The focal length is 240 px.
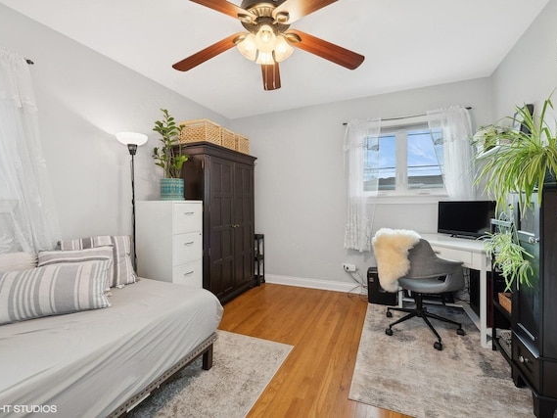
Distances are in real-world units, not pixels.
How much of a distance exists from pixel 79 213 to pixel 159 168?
0.96 m

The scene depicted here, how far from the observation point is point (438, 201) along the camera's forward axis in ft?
9.28

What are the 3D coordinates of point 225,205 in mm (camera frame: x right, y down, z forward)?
(-647, -51, 3035)

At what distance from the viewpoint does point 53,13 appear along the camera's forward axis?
6.12 ft

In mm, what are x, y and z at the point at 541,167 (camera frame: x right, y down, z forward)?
(1308, -205, 1136)

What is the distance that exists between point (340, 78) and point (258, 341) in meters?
2.83

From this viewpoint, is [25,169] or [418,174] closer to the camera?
[25,169]

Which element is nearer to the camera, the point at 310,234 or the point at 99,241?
the point at 99,241

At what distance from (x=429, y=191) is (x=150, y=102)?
3.44 m

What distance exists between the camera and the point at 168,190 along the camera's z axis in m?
2.54

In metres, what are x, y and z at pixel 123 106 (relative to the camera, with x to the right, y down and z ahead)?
(-1.56, -1.04, 2.52)

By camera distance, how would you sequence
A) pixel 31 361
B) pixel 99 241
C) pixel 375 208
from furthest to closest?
pixel 375 208 > pixel 99 241 > pixel 31 361

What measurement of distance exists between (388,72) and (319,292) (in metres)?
2.80

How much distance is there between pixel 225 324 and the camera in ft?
8.06

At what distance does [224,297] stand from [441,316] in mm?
2372

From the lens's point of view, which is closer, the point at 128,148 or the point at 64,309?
the point at 64,309

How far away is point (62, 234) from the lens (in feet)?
6.71

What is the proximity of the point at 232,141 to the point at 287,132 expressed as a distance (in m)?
0.88

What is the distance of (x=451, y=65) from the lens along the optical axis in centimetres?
242

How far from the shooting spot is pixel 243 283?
10.9 ft

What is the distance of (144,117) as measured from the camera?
8.89ft

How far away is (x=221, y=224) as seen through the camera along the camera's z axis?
2.95 metres

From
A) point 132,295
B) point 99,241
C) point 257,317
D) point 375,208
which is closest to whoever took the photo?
point 132,295
